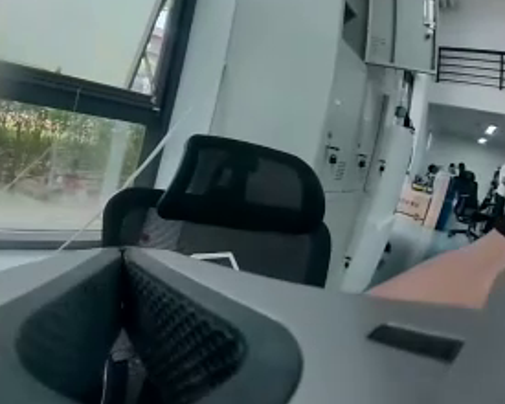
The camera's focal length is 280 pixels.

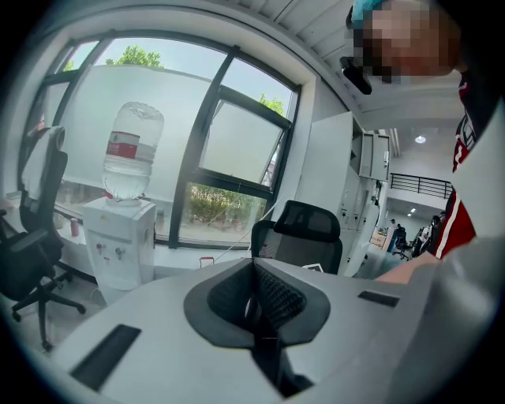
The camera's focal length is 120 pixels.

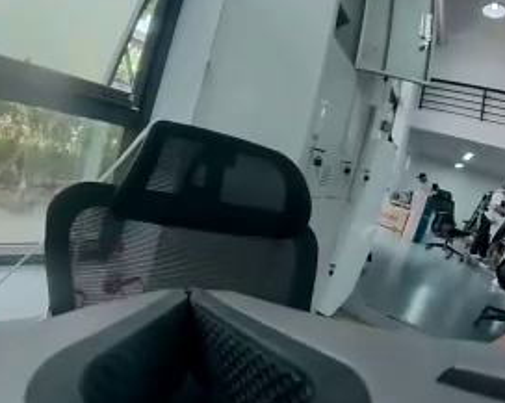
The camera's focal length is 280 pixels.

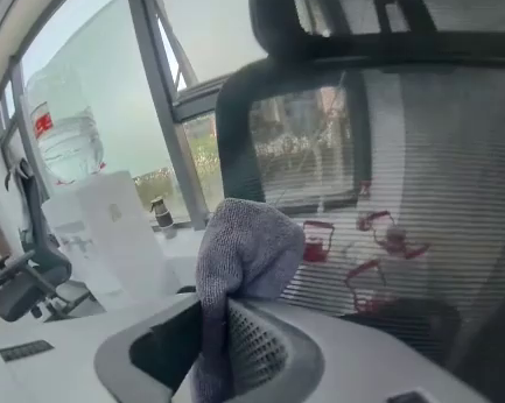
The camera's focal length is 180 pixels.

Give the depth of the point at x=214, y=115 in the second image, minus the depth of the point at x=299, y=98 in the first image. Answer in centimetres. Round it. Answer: 16
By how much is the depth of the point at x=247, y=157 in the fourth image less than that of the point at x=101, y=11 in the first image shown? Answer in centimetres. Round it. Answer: 69
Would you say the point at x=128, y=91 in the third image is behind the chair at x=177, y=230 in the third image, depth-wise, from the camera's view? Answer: Yep.
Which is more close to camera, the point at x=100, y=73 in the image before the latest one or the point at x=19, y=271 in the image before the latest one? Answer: point at x=19, y=271 in the image before the latest one
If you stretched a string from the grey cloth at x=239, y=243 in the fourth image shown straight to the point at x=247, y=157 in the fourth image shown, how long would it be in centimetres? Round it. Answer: 15
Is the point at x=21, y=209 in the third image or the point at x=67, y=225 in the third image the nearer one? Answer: point at x=67, y=225 in the third image
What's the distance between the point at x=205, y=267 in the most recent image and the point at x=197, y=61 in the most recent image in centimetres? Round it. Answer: 121
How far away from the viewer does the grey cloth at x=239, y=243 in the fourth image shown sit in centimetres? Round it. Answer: 10
